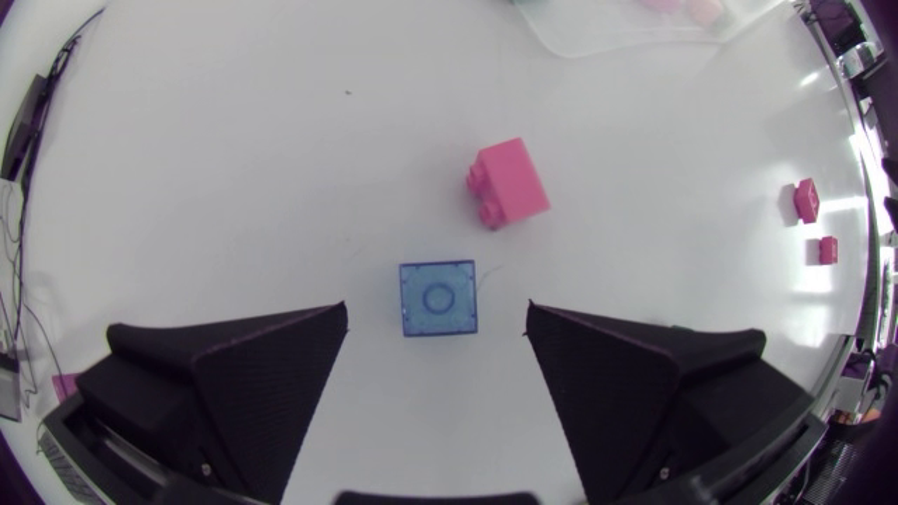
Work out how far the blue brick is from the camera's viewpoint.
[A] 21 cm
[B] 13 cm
B

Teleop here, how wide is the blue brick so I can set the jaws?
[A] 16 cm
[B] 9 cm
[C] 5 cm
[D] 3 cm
D

